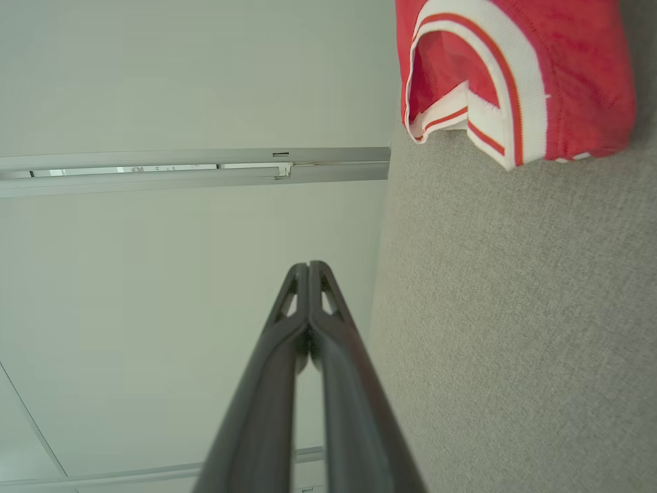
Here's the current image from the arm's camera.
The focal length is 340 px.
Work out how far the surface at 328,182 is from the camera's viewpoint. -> 0.617 m.
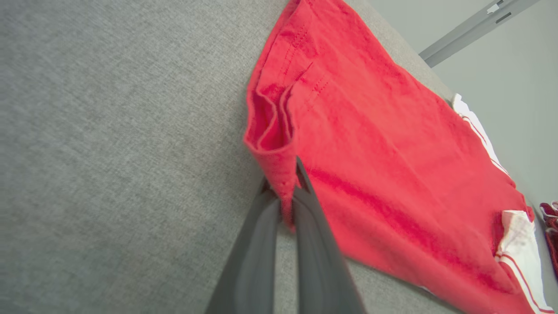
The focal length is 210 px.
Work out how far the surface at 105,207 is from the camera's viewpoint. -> 0.085 m.
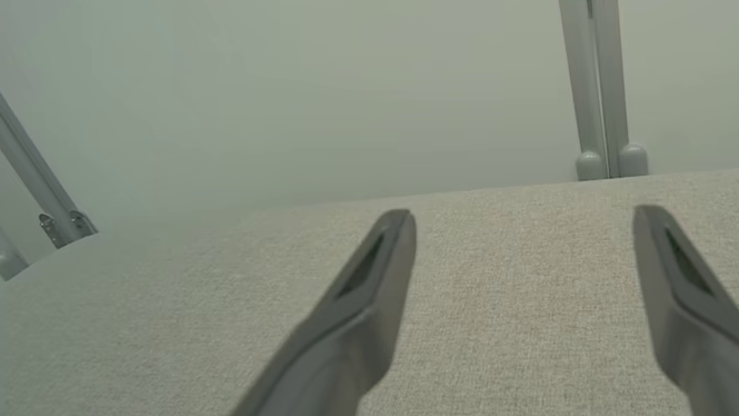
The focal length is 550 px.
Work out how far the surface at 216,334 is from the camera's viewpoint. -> 0.432 m.
